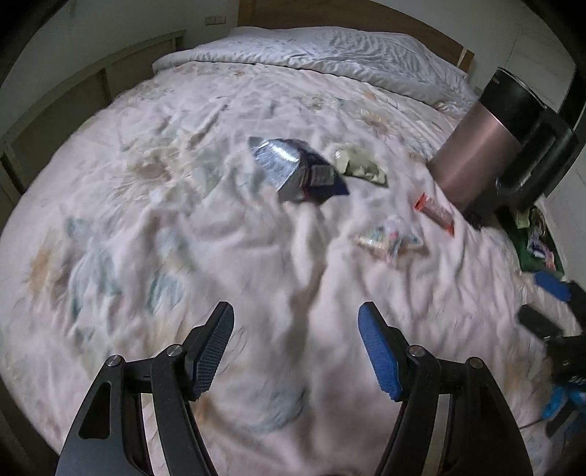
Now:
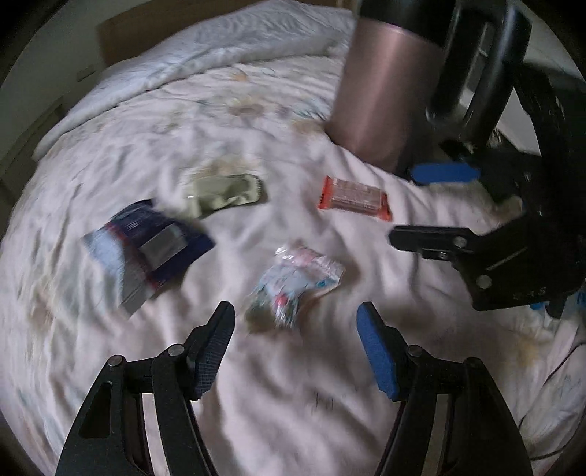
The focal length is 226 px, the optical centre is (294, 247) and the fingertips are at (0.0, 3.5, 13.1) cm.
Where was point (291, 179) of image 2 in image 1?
[403, 182]
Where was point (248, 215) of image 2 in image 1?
[373, 189]
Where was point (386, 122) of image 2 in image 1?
[468, 179]
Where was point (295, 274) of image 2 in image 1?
[403, 227]
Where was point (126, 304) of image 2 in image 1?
[280, 193]
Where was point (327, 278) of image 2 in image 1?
[417, 238]
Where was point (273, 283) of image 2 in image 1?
[389, 226]
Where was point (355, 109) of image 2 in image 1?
[451, 162]
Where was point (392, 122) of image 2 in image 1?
[472, 180]
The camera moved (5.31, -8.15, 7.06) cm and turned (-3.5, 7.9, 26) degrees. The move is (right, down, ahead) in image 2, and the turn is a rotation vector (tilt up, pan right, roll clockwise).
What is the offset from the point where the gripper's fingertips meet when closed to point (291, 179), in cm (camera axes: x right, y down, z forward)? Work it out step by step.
Same point in image 1: (403, 182)
Lens distortion: too large to triangulate
Depth by eye ≈ 19.2 cm
Right of the camera ≈ -0.3 cm
Down from the camera ≈ -6.0 cm
Offset = (right, down, depth) - fingertips = (-0.3, -6.0, 19.2) - (0.0, 3.5, 13.1) = (-0.3, -9.5, 6.1) cm
Between the fingers? no
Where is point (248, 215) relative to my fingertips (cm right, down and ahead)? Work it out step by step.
Same point in image 1: (373, 189)
Lens distortion: too large to triangulate
Depth by eye ≈ 17.3 cm
Right of the camera = (x - centre x) * depth / focal length = (248 - 294) * 17.3 / 226 = -3.5 cm
Down from the camera = (y - centre y) * depth / focal length = (215 - 247) * 17.3 / 226 = -2.4 cm
Offset = (right, down, depth) - fingertips = (-3.5, -2.4, 17.3) - (0.0, 3.5, 13.1) = (-3.5, -5.9, 4.2) cm
Between the fingers? no
